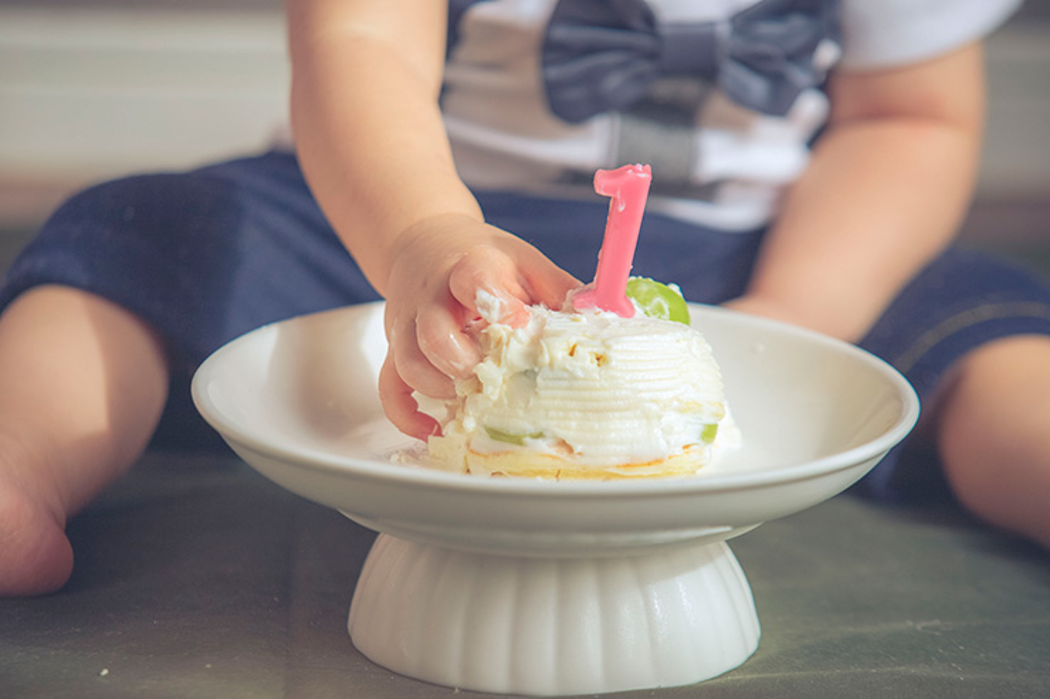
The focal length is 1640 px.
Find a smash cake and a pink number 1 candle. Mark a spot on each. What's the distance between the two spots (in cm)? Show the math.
Smash cake: at (592, 379), depth ≈ 47.4 cm
Pink number 1 candle: at (617, 238), depth ≈ 49.6 cm
Offset across the image ≈ 4.3 cm
Depth offset = 49.6 - 47.4 = 2.2 cm
Straight-line distance = sqrt(offset across the image^2 + depth offset^2) = sqrt(4.3^2 + 2.2^2) = 4.8 cm
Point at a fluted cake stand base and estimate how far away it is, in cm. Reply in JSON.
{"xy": [554, 617], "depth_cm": 48.9}
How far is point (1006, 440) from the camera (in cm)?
65.4
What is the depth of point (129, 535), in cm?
60.5
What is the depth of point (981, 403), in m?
0.675
